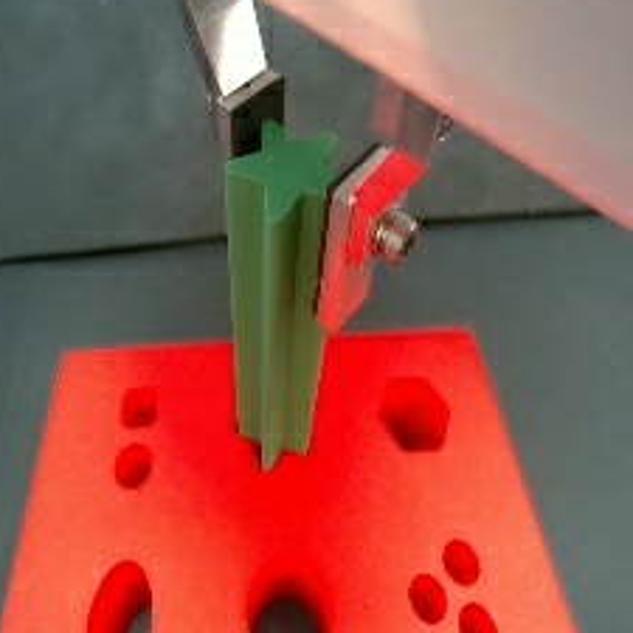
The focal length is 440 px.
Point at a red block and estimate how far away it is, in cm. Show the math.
Pixel: (409, 530)
Opposite edges: (26, 517), (533, 517)
Apparent size = 533 − 26 = 507 px
True size ≈ 22.7 cm
Depth = focal length × true size ÷ apparent size = 440 × 22.7 ÷ 507 = 19.7 cm
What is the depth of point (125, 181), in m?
0.344
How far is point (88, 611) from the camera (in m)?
0.178
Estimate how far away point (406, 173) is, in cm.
11.5
